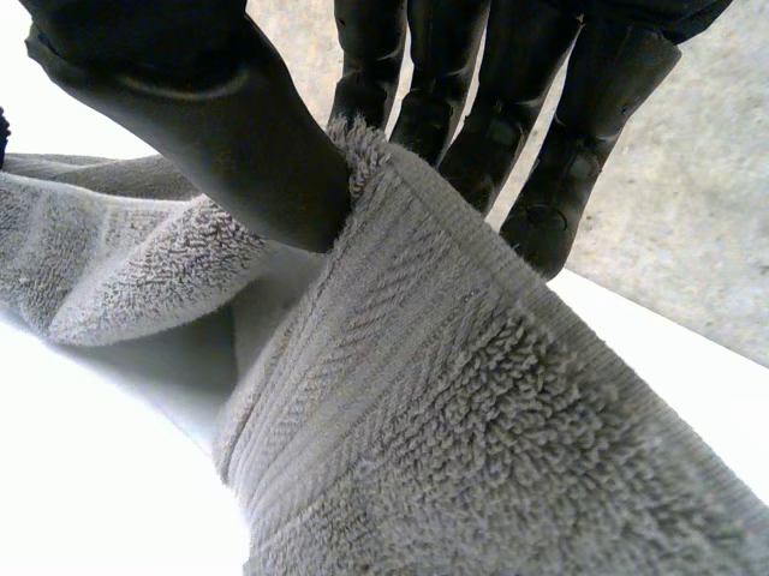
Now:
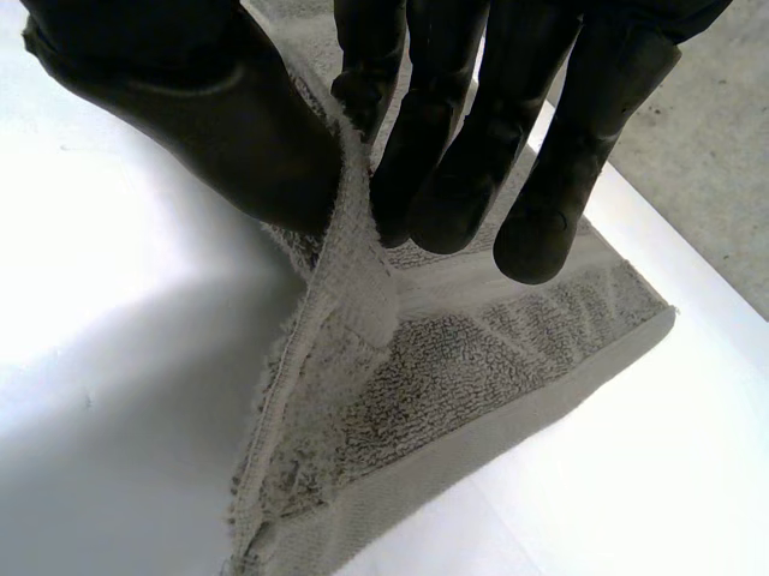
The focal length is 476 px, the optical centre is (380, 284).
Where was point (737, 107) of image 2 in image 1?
[652, 197]
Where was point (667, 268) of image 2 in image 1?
[655, 357]
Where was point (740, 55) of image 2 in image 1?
[634, 158]
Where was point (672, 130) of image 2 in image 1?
[608, 229]
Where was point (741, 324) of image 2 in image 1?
[752, 388]
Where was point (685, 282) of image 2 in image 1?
[678, 365]
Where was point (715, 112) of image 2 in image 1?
[637, 205]
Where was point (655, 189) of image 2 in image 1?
[617, 281]
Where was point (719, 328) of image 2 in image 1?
[729, 402]
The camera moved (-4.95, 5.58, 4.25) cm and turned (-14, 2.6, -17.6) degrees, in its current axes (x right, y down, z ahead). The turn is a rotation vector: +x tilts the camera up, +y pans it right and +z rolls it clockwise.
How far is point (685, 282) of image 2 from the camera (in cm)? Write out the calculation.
In image 1: (678, 365)
Lens distortion: small
Without the rotation = (678, 365) rotated by (14, -2.6, 17.6) degrees = (621, 327)
Shift in x = 621 - 685 = -64 px
Pixels from centre = 621 - 380 = 241 px
Depth = (focal length × move right - pixels from centre × move ahead) / shift = (476 × (-4.95) - 241 × 4.25) / (-64) = (-2356.2 - 1024.25) / (-64) = -3380.45 / (-64) = 52.8 cm
